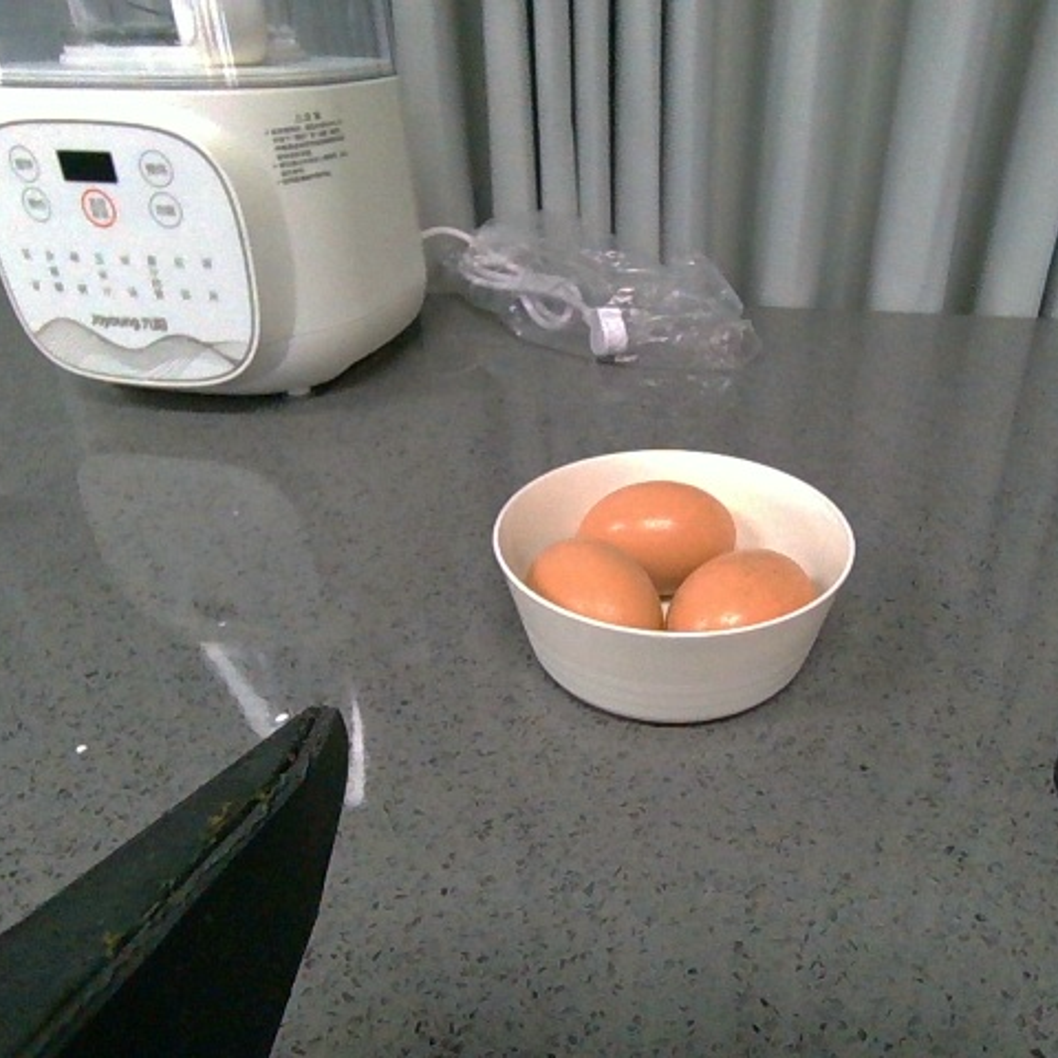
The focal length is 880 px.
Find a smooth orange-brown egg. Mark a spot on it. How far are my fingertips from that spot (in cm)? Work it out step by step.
Where the fingertips would meet: pixel (685, 736), depth ≈ 10.0 cm
Smooth orange-brown egg: pixel (739, 589), depth ≈ 26.6 cm
Ahead = object depth − fingertip depth = 26.6 − 10.0 = 16.6 cm
Right of the fingertips ≈ 2.9 cm
Down from the fingertips ≈ -0.7 cm
Straight-line distance = √(ahead² + right² + down²) = √(16.6² + 2.9² + (-0.7)²) = 16.9 cm
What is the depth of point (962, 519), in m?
0.394
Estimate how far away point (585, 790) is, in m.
0.253
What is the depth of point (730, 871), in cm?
23.0
